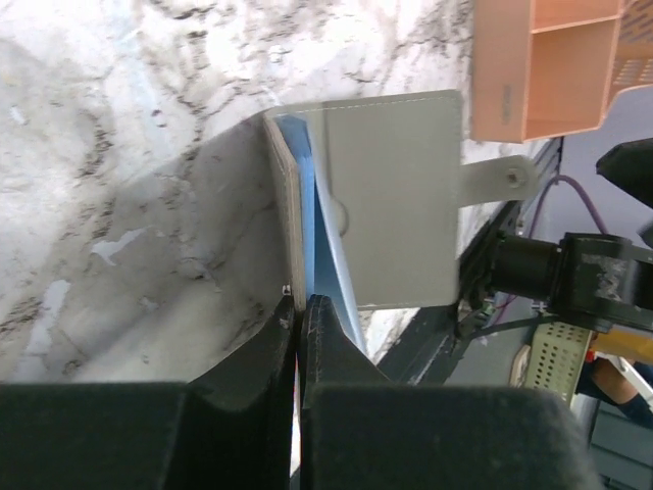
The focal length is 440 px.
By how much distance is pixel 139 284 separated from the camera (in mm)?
149

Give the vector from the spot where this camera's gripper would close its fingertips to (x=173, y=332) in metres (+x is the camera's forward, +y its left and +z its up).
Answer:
(0.015, 0.049, -0.012)

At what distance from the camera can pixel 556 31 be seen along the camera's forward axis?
346 mm

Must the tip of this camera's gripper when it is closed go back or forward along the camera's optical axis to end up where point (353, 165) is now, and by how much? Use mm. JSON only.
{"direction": "forward", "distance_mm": 45}

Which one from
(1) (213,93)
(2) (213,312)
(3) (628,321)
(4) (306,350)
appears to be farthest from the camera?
(3) (628,321)

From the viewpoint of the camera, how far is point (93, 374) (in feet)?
0.463

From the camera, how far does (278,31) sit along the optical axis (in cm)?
17.7

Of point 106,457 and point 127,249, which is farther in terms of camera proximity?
point 127,249

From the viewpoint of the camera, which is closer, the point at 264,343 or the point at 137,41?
the point at 264,343

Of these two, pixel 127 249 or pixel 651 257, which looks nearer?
pixel 127 249

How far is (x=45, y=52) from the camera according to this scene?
114 mm

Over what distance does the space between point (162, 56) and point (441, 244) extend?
0.458 feet

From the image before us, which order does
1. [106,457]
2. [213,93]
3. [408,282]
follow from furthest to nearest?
[408,282]
[213,93]
[106,457]

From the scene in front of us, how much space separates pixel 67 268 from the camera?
12.9 centimetres

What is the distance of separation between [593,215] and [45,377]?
742 mm

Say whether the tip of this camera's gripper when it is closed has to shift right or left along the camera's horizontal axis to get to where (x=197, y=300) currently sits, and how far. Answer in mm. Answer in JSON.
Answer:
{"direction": "left", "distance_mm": 42}

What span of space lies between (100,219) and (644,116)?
68.6 cm

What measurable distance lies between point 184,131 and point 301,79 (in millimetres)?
66

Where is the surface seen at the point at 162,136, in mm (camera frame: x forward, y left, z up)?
(145, 54, 36)

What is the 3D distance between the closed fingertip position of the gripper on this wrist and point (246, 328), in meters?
0.057

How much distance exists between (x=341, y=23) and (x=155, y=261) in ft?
0.461

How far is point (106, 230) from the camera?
13.6 centimetres

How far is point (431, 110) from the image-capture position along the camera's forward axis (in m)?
0.187

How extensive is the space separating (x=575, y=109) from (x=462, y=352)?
0.857 feet

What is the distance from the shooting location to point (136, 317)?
15.0cm

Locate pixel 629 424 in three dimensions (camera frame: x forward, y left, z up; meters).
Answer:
(2.315, -1.607, -0.952)

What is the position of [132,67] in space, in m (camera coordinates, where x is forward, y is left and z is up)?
(0.133, 0.059, 0.053)
